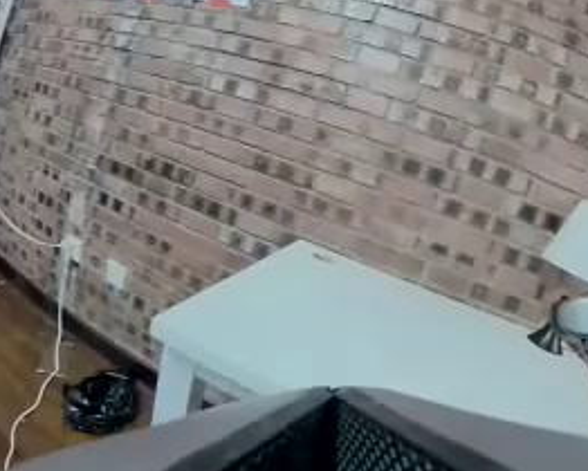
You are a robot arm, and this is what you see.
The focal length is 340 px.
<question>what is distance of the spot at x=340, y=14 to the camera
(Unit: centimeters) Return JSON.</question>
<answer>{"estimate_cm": 82.7}</answer>
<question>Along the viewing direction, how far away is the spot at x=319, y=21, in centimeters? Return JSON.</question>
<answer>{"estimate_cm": 84.6}</answer>
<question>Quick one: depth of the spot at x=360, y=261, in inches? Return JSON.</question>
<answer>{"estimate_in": 35.9}</answer>
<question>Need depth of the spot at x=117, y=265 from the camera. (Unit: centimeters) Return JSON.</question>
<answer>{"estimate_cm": 118.3}</answer>
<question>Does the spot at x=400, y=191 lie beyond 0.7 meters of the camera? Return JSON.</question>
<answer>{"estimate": true}</answer>
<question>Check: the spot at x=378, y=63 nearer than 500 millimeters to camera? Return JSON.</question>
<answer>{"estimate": false}</answer>
